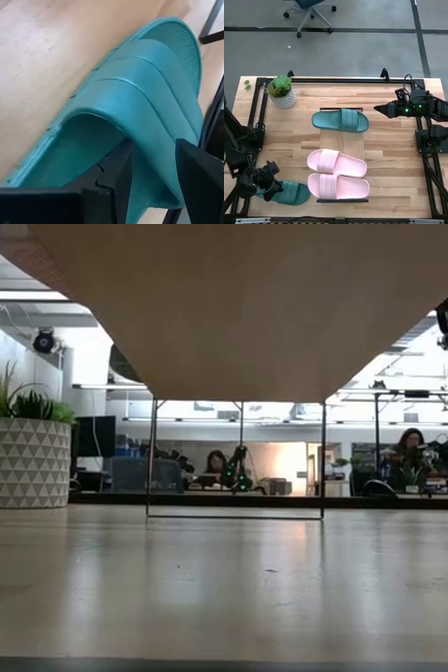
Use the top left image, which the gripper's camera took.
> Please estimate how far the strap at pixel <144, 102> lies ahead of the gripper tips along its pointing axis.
approximately 0.6 centimetres
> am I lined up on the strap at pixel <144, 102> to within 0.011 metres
nope
